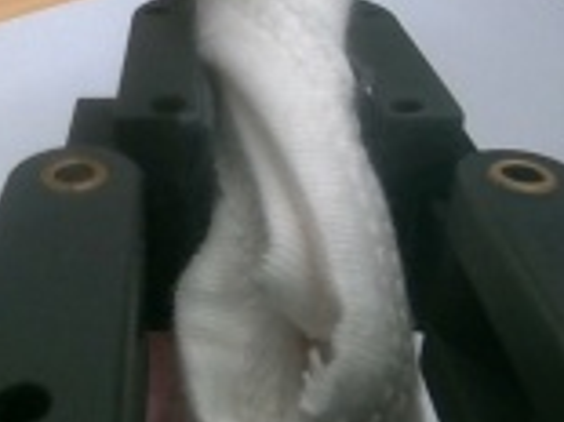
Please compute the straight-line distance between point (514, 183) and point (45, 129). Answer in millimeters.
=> Between point (514, 183) and point (45, 129), the distance is 380 millimeters.
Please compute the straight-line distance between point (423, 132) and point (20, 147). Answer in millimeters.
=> Between point (423, 132) and point (20, 147), the distance is 359 millimeters.
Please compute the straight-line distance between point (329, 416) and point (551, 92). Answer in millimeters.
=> Between point (329, 416) and point (551, 92), the distance is 544 millimeters.
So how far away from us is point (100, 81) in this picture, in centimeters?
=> The z-distance from the camera to point (100, 81) is 46.3 centimeters.
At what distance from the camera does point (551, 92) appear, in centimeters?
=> From the viewpoint of this photo, point (551, 92) is 58.2 centimeters away.
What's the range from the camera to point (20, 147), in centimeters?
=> From the viewpoint of this photo, point (20, 147) is 41.2 centimeters away.
